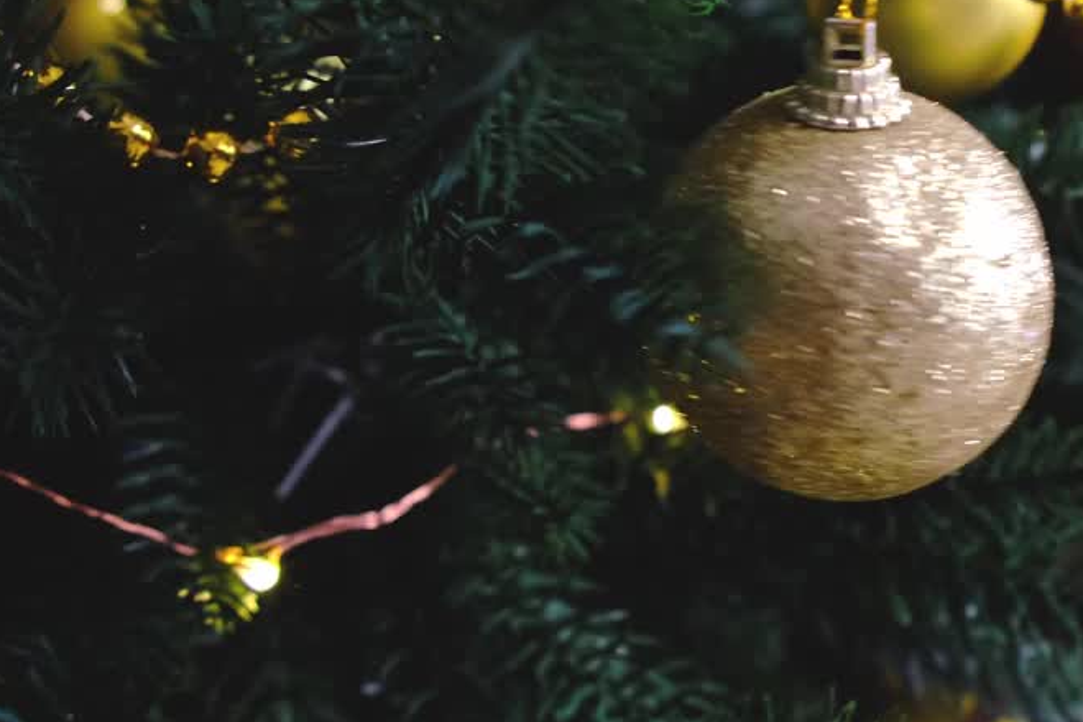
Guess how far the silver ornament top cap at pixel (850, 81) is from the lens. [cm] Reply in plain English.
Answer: The silver ornament top cap at pixel (850, 81) sits about 29.0 cm away.
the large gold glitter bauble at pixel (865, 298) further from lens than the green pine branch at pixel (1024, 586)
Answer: No
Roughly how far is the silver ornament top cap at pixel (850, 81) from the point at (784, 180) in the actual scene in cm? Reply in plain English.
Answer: About 2.0 cm, straight-line.
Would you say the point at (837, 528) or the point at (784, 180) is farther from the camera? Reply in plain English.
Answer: The farther one is the point at (837, 528).
